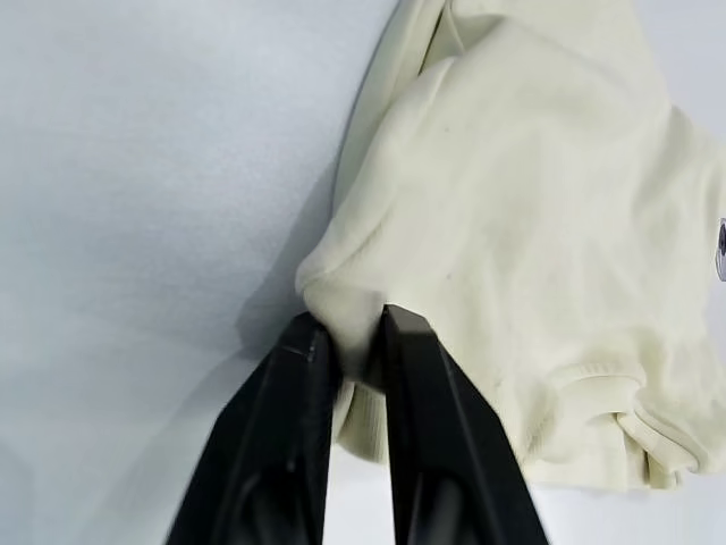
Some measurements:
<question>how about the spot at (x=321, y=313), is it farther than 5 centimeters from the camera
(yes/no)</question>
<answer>yes</answer>
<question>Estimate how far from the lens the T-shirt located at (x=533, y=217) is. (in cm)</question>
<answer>I'd say 13 centimeters.</answer>
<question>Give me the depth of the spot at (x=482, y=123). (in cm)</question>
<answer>It's about 11 centimeters away.</answer>
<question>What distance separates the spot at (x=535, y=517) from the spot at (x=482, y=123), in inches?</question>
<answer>Looks like 4 inches.</answer>
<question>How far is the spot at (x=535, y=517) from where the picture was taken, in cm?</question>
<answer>Its depth is about 5 centimeters.</answer>
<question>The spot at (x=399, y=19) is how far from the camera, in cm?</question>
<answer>Somewhere near 10 centimeters.</answer>
